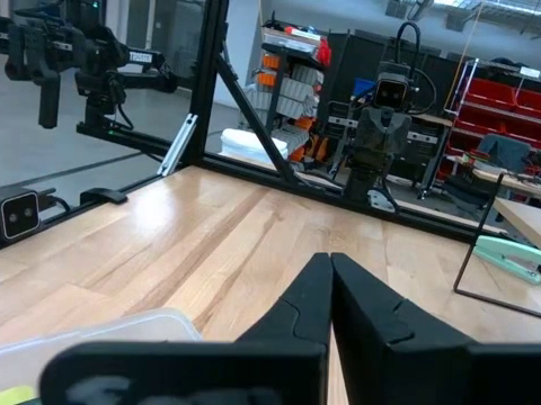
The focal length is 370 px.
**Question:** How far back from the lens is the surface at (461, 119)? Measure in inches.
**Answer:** roughly 138.2in

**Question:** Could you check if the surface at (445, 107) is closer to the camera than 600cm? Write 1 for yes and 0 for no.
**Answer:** 1

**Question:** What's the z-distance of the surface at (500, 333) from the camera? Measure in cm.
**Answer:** roughly 42.5cm

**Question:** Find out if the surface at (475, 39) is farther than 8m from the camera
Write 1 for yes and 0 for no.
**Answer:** 0

